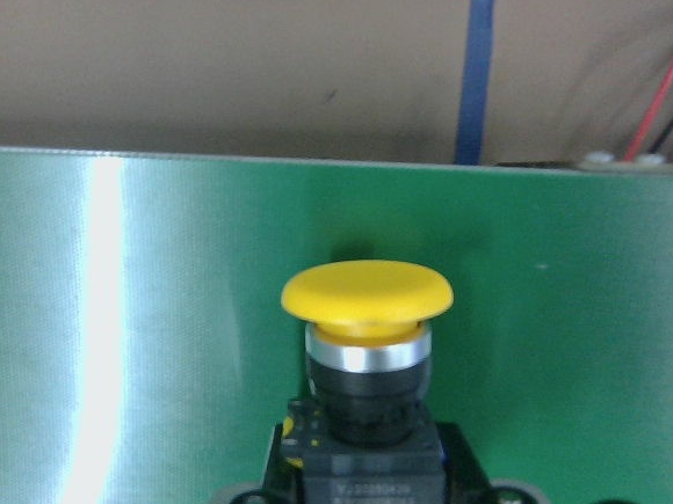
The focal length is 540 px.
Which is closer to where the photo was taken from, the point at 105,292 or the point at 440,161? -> The point at 105,292.
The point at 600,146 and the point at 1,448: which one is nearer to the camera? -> The point at 1,448.
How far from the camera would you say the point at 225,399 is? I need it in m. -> 0.175 meters.
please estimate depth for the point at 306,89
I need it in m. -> 0.229 meters.
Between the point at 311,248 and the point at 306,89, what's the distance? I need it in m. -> 0.090 meters.
